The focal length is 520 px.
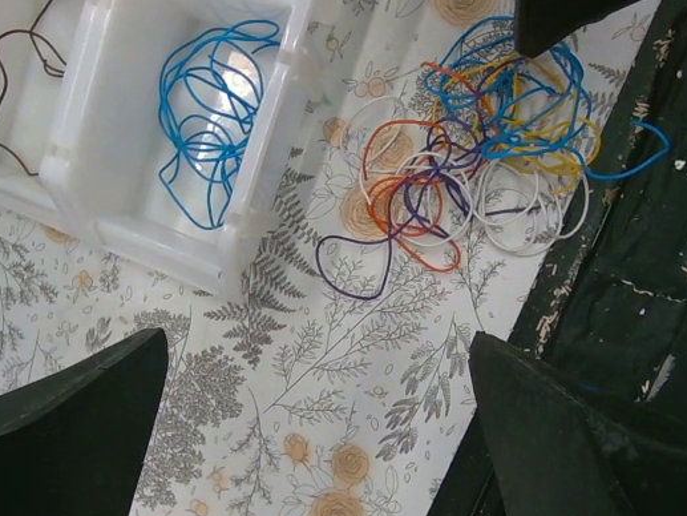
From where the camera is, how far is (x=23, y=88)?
0.387m

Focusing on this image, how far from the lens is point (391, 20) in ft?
1.123

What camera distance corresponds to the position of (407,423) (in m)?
0.349

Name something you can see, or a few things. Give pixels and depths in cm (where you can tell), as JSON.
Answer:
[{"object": "cloth", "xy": [319, 462], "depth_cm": 36.1}, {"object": "black cable", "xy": [29, 32]}]

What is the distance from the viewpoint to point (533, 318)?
338 millimetres

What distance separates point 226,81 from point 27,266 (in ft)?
0.706

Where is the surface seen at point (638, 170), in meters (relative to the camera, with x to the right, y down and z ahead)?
(0.179, -0.053, 0.323)

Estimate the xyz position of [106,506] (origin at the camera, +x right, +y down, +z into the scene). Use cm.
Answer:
(-5.0, 5.2, 10.5)

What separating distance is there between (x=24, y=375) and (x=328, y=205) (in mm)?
283

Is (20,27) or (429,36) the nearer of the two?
(429,36)

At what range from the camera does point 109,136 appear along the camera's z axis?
0.321m

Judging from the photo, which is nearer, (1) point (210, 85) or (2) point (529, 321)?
(2) point (529, 321)

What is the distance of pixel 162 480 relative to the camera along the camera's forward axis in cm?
38.4

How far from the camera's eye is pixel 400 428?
350mm

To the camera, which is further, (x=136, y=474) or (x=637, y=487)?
(x=136, y=474)

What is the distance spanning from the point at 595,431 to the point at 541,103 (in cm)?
28.6

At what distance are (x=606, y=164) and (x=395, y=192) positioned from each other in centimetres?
12.9

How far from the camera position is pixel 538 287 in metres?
0.335
